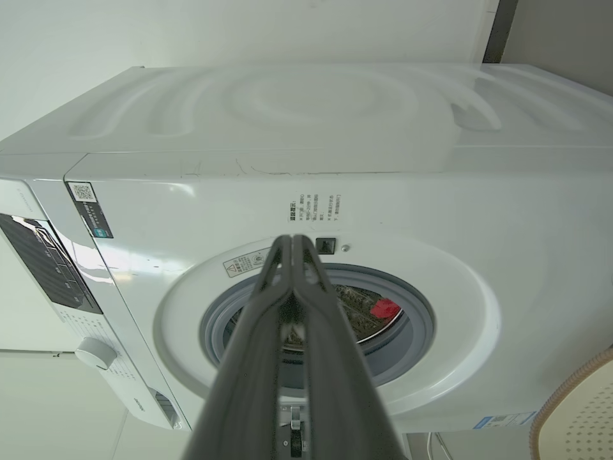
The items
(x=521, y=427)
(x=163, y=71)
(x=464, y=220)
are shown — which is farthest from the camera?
(x=521, y=427)

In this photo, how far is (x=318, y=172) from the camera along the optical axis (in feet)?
0.910

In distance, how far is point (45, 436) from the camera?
108.0 cm

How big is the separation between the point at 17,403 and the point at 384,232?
5.473 ft

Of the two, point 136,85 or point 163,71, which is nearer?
point 136,85

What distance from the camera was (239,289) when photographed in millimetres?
390

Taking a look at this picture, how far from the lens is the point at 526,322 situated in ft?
1.403

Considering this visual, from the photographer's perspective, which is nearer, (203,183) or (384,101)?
(203,183)

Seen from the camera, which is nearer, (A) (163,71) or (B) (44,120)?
(B) (44,120)

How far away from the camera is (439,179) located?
0.933ft

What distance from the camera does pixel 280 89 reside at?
0.505 m

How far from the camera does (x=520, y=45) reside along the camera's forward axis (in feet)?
2.348

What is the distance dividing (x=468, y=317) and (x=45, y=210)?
0.526 metres

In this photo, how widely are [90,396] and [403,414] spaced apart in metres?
1.249

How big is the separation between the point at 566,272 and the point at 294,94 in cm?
42.3

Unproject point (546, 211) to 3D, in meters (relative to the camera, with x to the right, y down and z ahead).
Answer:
(0.233, -0.018, 0.315)

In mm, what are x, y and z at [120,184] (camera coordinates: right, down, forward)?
(-167, -41, 271)

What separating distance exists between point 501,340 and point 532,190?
0.830 feet

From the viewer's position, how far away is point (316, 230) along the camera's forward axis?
31.1cm

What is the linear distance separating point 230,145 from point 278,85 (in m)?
0.260

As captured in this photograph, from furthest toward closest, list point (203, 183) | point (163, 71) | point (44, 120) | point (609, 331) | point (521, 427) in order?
point (521, 427) → point (163, 71) → point (609, 331) → point (44, 120) → point (203, 183)

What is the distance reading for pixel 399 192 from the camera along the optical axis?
289 millimetres

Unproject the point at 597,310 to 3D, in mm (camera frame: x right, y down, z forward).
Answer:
(386, 107, 425)
